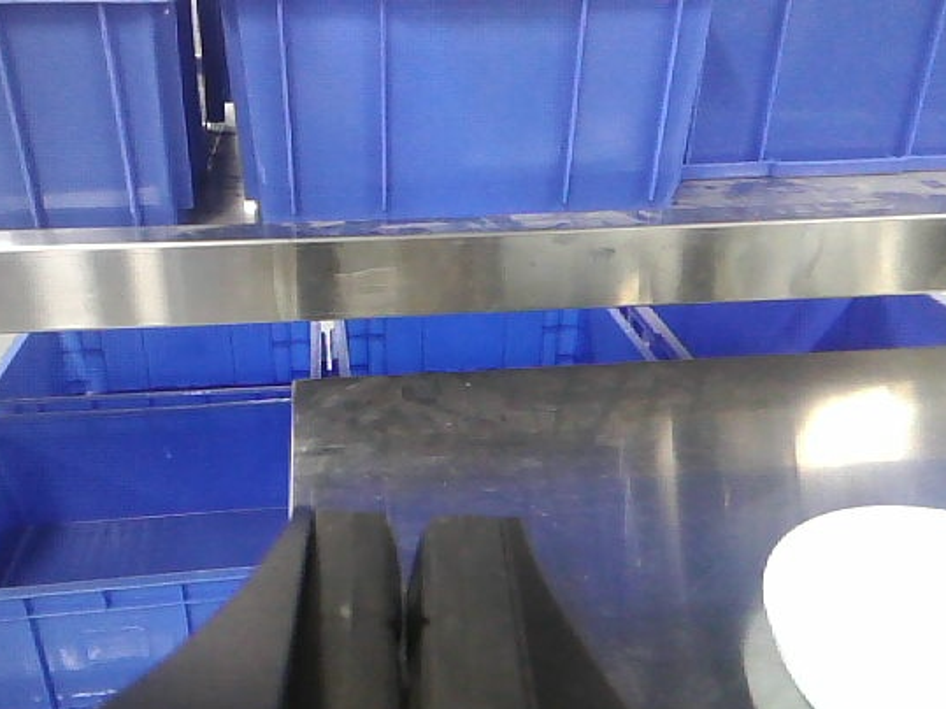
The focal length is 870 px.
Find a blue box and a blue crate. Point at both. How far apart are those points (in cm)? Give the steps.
Blue box: pixel (6, 113), depth ≈ 56.9 cm
Blue crate: pixel (392, 109), depth ≈ 59.9 cm
Difference in the image plane ≈ 25.1 cm
Depth difference = 59.9 - 56.9 = 3.0 cm
Total distance = √(difference in the image plane² + depth difference²) = √(25.1² + 3.0²) = 25.3 cm
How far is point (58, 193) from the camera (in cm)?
59.7
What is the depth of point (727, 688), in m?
0.373
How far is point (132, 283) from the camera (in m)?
0.577
